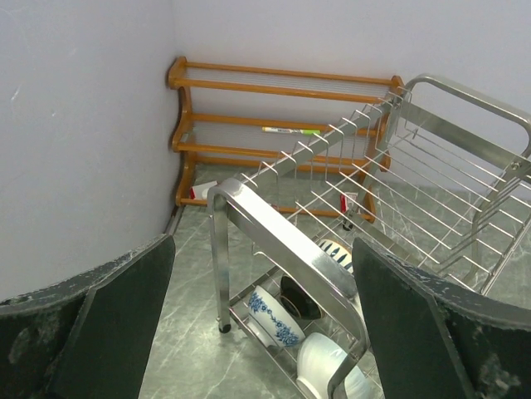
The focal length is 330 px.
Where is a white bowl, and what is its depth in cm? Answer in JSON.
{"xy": [271, 323], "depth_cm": 50.0}
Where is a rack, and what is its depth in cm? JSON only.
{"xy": [202, 135], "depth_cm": 87.1}
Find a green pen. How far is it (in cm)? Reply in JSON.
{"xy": [264, 129], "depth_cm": 81.9}
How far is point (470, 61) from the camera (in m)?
0.687
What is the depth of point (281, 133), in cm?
83.4
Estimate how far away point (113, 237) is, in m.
0.528
